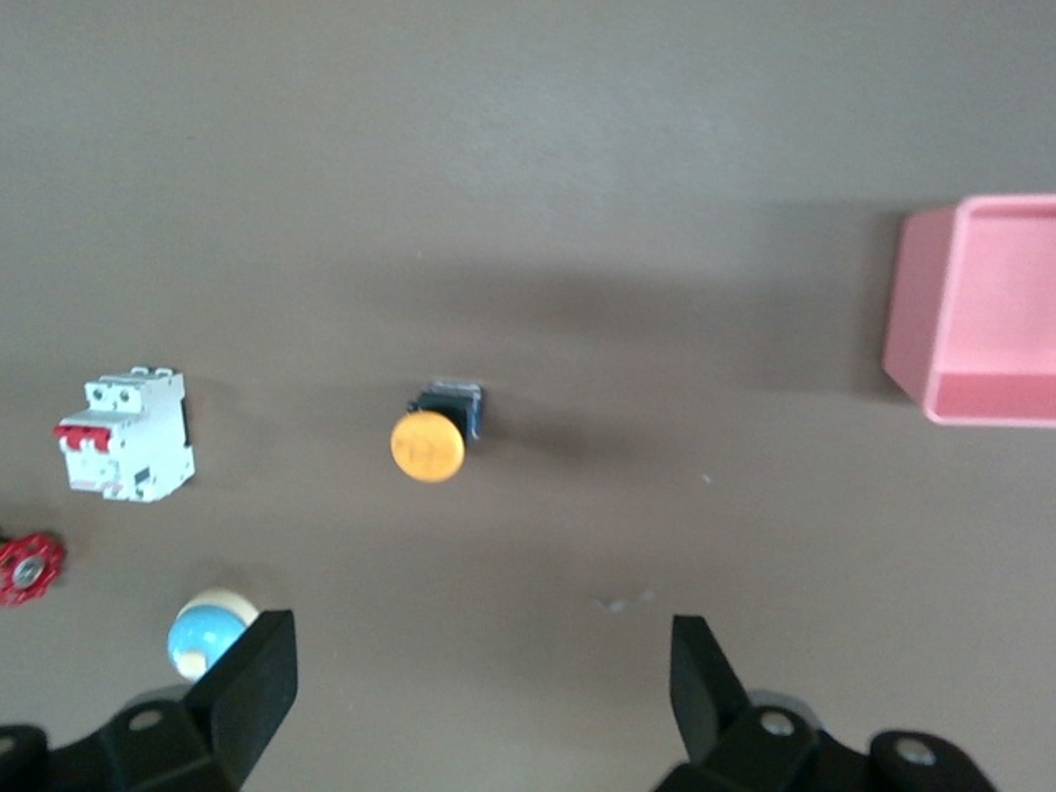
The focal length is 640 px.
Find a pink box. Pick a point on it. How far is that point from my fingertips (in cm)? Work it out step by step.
Where the fingertips would meet: pixel (490, 631), depth ≈ 16.4 cm
Pink box: pixel (982, 312), depth ≈ 36.5 cm
Ahead = object depth - fingertip depth = 36.5 - 16.4 = 20.1 cm
Right of the fingertips ≈ 27.1 cm
Down from the fingertips ≈ -10.9 cm
Distance = sqrt(ahead^2 + right^2 + down^2) = sqrt(20.1^2 + 27.1^2 + (-10.9)^2) = 35.5 cm
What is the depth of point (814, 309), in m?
0.376
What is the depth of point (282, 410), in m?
0.427
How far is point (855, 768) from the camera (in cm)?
10.1
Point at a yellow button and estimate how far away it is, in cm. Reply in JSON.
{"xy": [429, 443], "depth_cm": 34.0}
